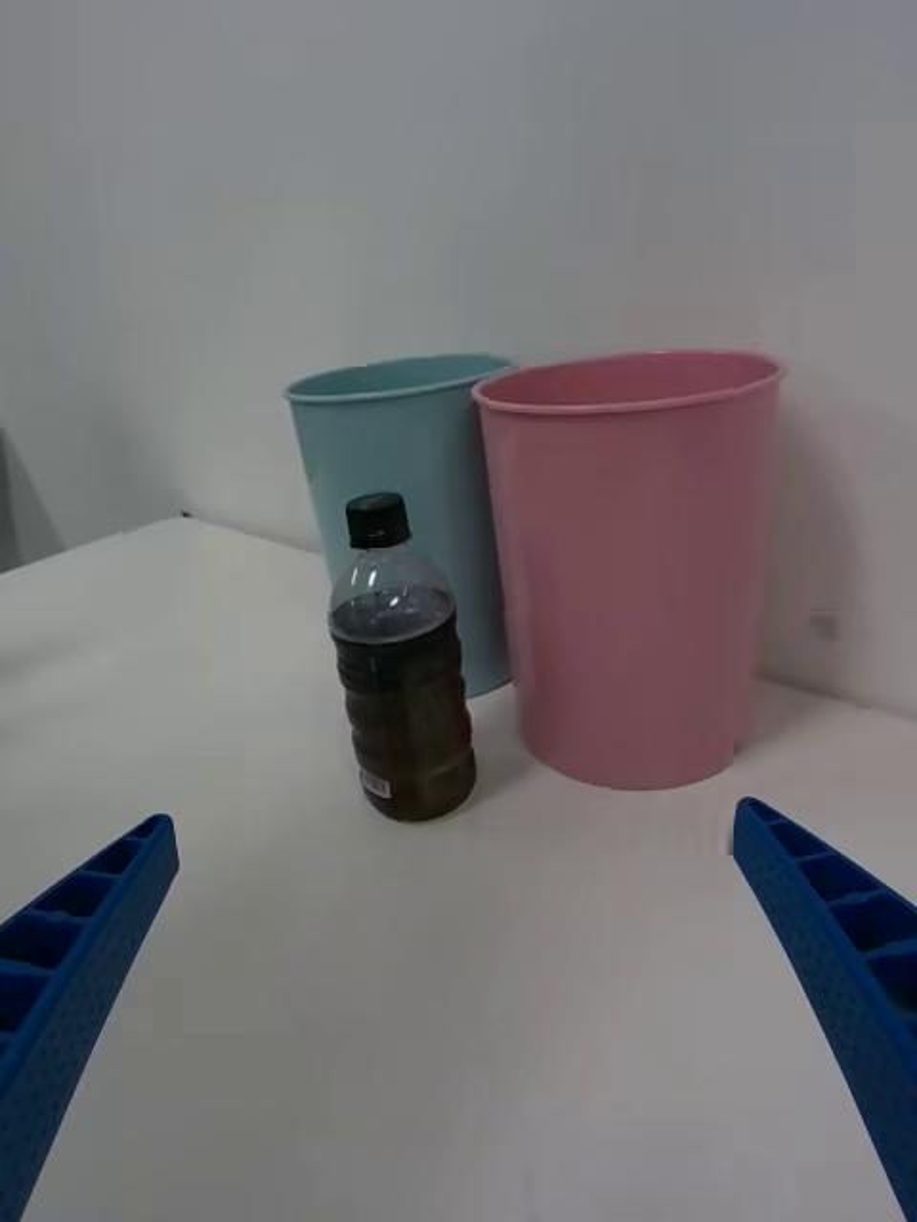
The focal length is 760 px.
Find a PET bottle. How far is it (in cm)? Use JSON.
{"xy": [402, 669], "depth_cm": 38.7}
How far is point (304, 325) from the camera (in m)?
0.72
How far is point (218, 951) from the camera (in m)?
0.36
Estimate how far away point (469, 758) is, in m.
0.44
